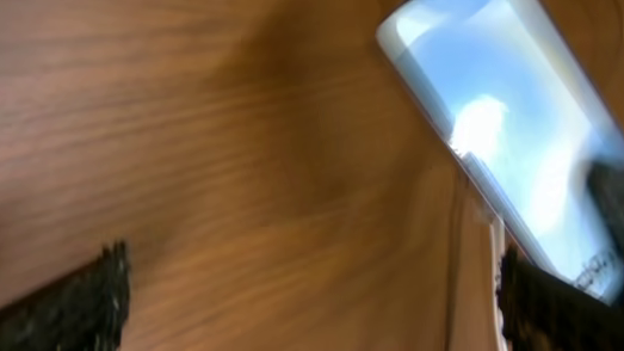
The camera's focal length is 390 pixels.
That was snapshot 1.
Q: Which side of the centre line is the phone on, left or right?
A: right
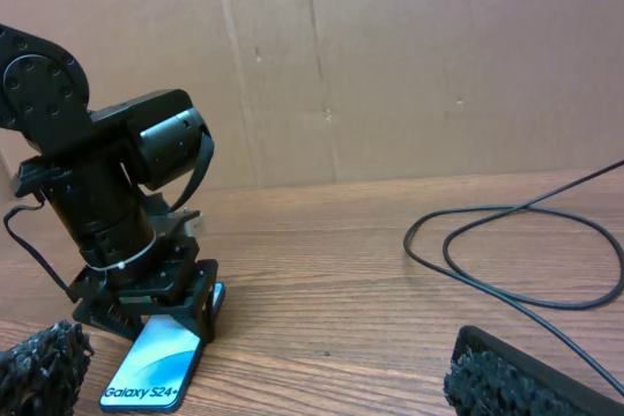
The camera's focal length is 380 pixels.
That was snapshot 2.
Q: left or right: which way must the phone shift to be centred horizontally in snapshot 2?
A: right
